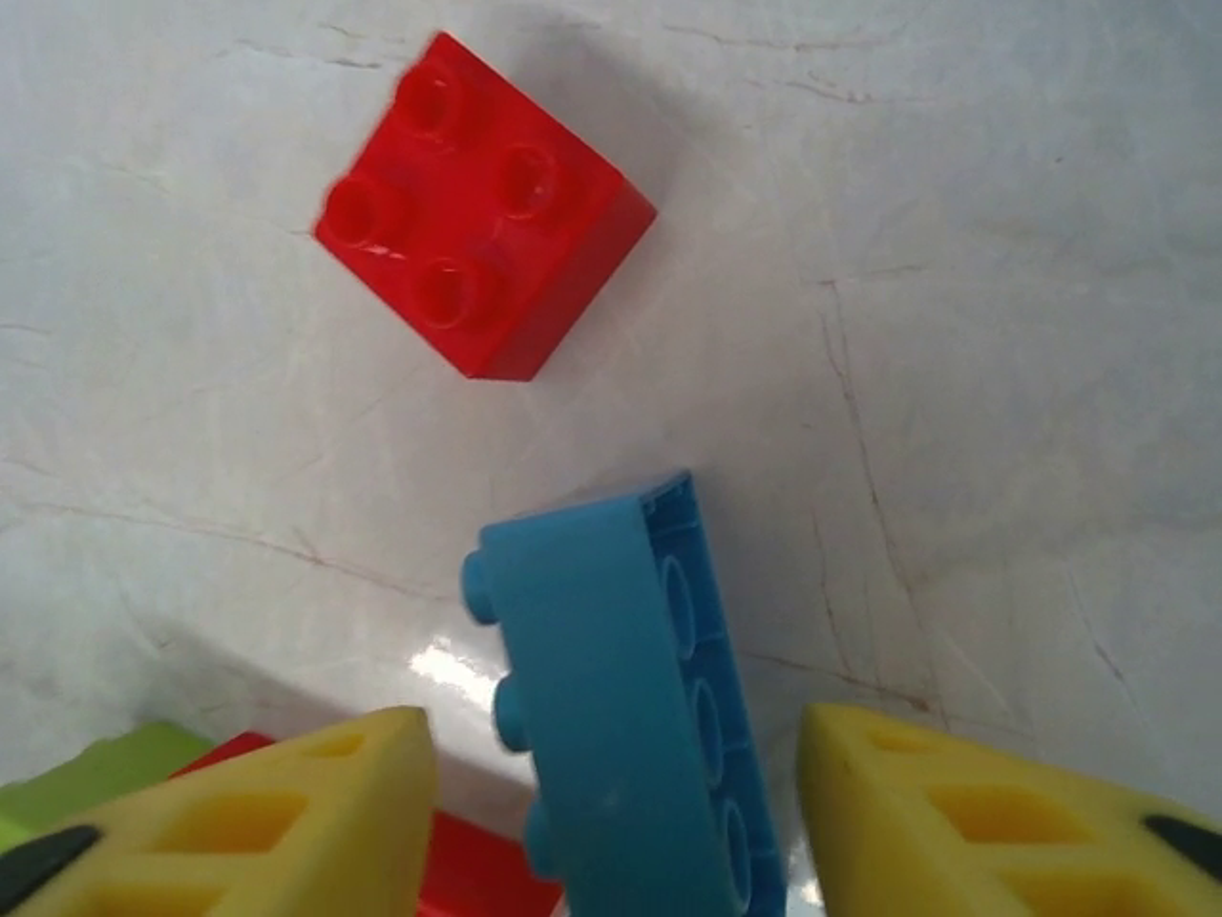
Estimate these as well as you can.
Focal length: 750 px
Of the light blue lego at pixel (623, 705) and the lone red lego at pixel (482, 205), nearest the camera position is the light blue lego.
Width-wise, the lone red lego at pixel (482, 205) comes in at 3 cm.
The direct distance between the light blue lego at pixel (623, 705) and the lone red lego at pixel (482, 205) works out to 6 cm.
